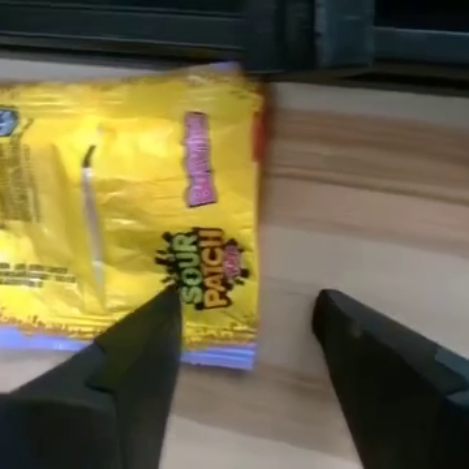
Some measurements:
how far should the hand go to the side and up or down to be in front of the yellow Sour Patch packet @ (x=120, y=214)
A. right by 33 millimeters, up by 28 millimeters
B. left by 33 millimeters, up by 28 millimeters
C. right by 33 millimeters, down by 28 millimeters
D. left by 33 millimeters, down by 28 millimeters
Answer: B
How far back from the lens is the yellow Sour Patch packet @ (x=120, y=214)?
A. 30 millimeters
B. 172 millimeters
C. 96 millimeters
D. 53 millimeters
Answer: C
